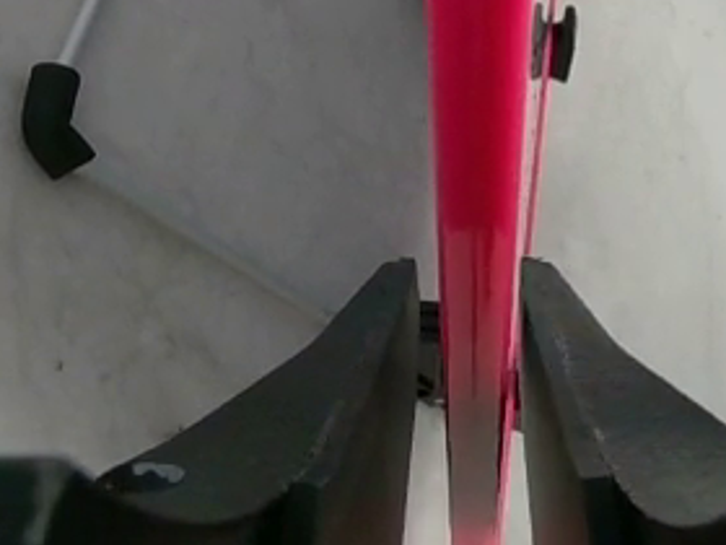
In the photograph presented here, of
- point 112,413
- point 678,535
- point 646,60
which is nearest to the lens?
point 678,535

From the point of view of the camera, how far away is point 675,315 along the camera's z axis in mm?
469

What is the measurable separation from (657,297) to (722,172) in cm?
15.0

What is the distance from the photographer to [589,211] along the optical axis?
1.404ft

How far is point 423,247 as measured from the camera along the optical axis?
0.33 meters

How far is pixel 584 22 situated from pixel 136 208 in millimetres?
291

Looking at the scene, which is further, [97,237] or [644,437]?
[97,237]

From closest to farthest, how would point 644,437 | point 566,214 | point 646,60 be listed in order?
1. point 644,437
2. point 566,214
3. point 646,60

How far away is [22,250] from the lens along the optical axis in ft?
0.74

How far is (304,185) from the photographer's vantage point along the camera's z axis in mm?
295

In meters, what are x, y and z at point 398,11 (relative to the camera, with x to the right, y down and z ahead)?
(0.012, -0.091, 0.350)

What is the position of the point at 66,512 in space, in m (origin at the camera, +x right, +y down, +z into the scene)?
(-0.010, 0.008, 0.035)

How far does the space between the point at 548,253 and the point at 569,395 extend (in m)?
0.30

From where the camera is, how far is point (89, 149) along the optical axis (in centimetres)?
23.5

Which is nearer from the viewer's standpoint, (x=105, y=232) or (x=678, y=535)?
(x=678, y=535)

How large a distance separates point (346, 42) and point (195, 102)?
0.237 ft

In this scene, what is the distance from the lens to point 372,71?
331mm

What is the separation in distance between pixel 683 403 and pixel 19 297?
0.17 m

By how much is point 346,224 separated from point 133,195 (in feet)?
0.24

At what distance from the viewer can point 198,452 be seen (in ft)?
0.27

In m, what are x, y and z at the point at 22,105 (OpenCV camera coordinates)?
(-0.075, -0.037, 0.232)

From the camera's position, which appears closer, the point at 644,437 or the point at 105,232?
the point at 644,437

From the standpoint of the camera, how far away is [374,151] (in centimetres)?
32.3
